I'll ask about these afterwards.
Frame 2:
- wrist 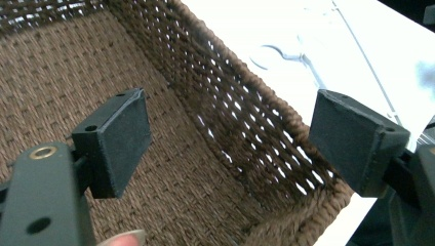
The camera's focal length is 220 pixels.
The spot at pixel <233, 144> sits 209 mm from the camera.
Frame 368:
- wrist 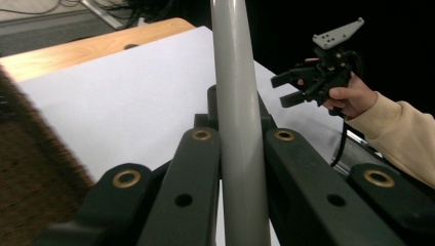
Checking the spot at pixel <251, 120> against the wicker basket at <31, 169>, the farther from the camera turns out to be the wicker basket at <31, 169>.
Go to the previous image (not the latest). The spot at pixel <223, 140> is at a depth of 225 mm.
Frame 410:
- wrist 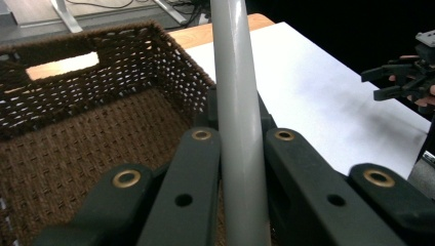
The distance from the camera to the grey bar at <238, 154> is 83 mm.
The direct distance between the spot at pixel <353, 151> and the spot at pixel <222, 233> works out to 319 mm.
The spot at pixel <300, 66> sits 590 mm from the camera.
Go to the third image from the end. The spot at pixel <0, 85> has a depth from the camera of 237 mm.
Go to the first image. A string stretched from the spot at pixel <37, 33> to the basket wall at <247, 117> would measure 297 mm.
